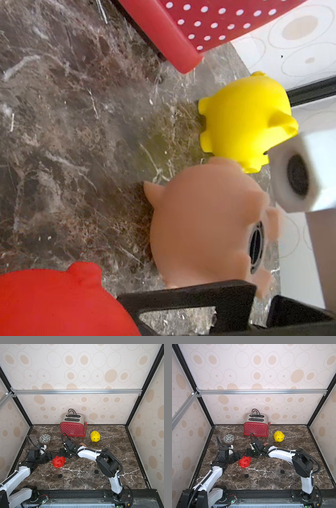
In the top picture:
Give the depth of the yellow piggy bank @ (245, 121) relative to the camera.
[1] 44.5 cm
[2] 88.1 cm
1
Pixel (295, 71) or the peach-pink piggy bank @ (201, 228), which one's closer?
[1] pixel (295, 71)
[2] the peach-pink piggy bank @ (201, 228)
2
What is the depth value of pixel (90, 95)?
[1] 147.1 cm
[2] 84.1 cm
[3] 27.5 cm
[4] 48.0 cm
3
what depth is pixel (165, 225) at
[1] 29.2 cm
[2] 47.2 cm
1
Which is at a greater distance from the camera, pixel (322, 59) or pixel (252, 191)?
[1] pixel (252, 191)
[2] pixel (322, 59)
2
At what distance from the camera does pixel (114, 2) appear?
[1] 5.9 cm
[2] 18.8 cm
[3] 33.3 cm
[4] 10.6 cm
3
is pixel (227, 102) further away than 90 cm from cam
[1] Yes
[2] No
2
